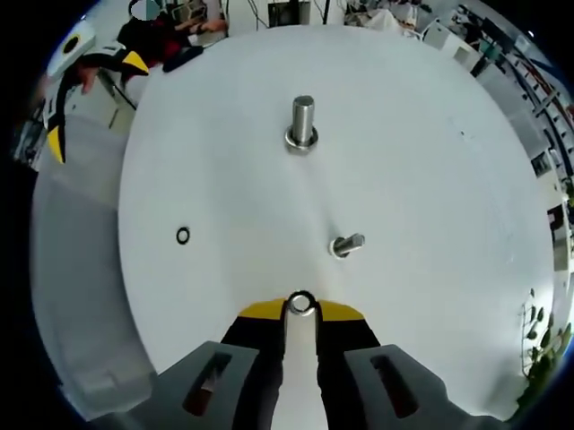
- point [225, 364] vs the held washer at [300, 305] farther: the held washer at [300, 305]
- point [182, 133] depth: 21.2 centimeters
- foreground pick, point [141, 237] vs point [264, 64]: point [141, 237]
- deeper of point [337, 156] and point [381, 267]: point [337, 156]
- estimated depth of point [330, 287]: 16.4 centimeters
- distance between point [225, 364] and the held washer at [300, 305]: 7.8 centimeters
